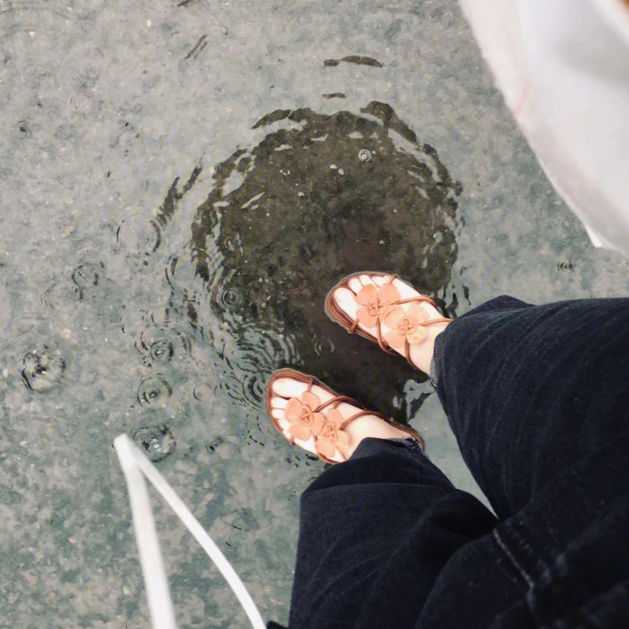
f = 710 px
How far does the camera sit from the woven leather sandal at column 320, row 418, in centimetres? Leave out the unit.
90.3
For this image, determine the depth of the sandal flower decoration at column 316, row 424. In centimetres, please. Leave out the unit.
90.1
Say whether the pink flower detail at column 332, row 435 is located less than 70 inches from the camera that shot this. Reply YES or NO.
YES
